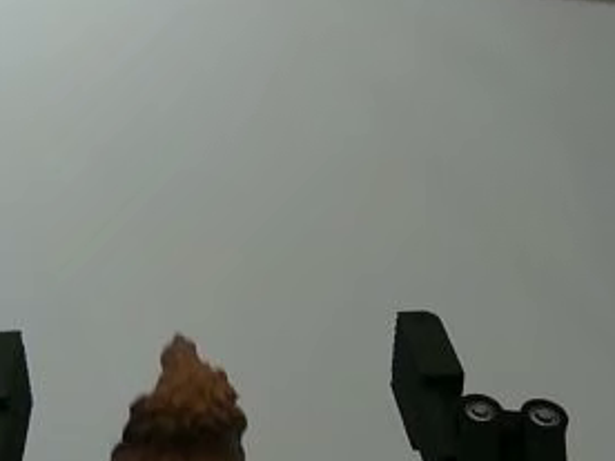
Question: Point (x=197, y=341) or point (x=515, y=21): which one is farther away from the camera? Return JSON.
Answer: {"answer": "point (x=515, y=21)"}

Question: Determine whether point (x=128, y=366) is positioned at a distance of less than 60 cm from the camera. Return JSON.
Answer: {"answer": true}

Question: How far back from the lens is point (x=226, y=63) (centimetres)? Roughly is fine. Return JSON.
Answer: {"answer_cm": 45}

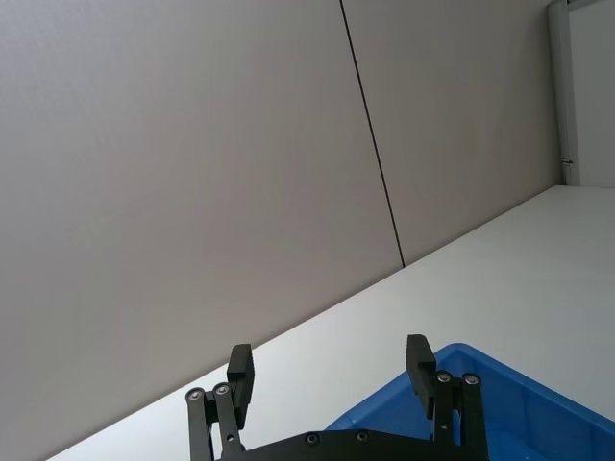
Question: Point (x=574, y=279) or point (x=589, y=329): which one is farther away from the camera? Return JSON.
Answer: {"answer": "point (x=574, y=279)"}

Question: Determine whether point (x=455, y=224) is positioned at a distance of less than 50 cm from the camera. Return JSON.
Answer: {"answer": false}

Question: How far back from the lens is point (x=463, y=306) (centimetres)? Roughly is fine. Return JSON.
Answer: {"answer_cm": 49}

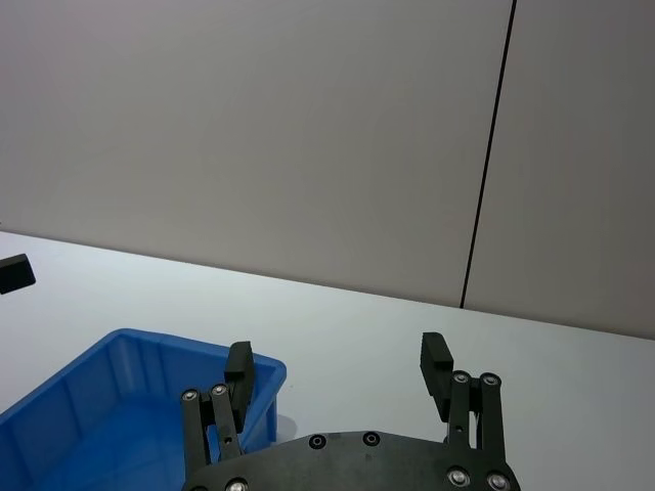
Question: Point (x=179, y=298) or point (x=442, y=96): which one is farther away from the camera? Return JSON.
Answer: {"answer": "point (x=179, y=298)"}

Question: Determine whether point (x=390, y=233) is positioned at a distance of less than 100 cm from the camera. Return JSON.
Answer: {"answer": true}

Question: How far back from the lens is point (x=231, y=340) (centimetres)? Roughly is fine. Return JSON.
Answer: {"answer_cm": 49}

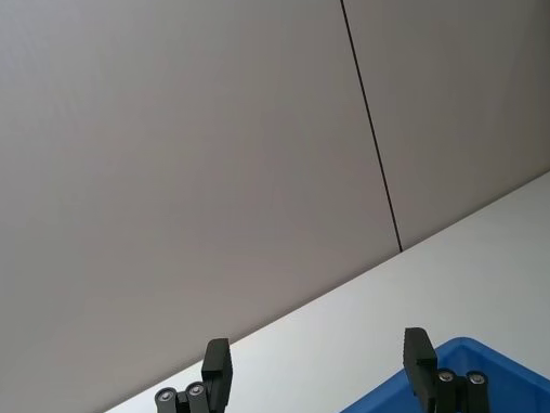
Question: Point (x=75, y=181) or point (x=244, y=127): which one is farther away from the camera? Return JSON.
Answer: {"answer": "point (x=244, y=127)"}

Question: Determine whether point (x=62, y=339) is positioned at a distance of less than 100 cm from the camera. Return JSON.
Answer: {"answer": true}

Question: How far back from the lens is point (x=437, y=44) (centimetres)? Roughly is fine. Return JSON.
Answer: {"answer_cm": 60}

